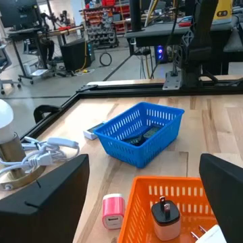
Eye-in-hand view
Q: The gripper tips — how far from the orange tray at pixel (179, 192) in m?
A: about 0.182 m
